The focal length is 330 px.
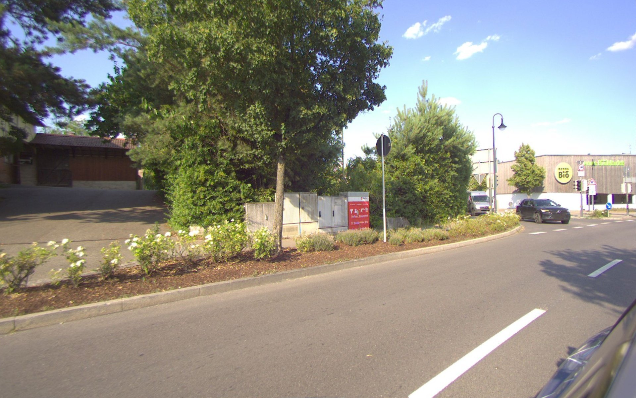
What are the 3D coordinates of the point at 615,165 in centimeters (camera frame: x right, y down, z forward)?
(4653, -434, 5068)

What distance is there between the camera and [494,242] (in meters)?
10.9

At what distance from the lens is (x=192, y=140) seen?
366 inches

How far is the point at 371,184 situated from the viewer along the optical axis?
15681 mm

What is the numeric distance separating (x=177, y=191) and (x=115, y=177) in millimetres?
30106

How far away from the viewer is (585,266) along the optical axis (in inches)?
286

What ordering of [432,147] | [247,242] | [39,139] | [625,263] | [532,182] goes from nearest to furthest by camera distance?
[247,242]
[625,263]
[432,147]
[39,139]
[532,182]

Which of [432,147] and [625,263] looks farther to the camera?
[432,147]

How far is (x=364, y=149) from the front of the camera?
56.2 feet

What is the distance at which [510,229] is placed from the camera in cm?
1417

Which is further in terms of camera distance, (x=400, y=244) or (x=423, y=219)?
(x=423, y=219)

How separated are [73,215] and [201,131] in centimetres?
708

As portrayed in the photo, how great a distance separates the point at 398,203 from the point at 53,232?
12.4 meters

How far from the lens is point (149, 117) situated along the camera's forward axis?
348 inches

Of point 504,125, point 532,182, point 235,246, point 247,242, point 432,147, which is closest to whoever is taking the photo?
point 247,242

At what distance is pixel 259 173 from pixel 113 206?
29.0ft

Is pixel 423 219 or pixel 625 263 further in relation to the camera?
pixel 423 219

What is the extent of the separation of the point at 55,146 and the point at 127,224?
1243 inches

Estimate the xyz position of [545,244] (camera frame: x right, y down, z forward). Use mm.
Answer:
(7353, 1503, 10416)

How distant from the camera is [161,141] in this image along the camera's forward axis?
9.05m

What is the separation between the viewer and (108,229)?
10506 mm

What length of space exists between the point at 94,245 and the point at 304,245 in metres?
5.26

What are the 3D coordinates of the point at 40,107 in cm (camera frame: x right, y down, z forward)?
(-939, -289, 1130)
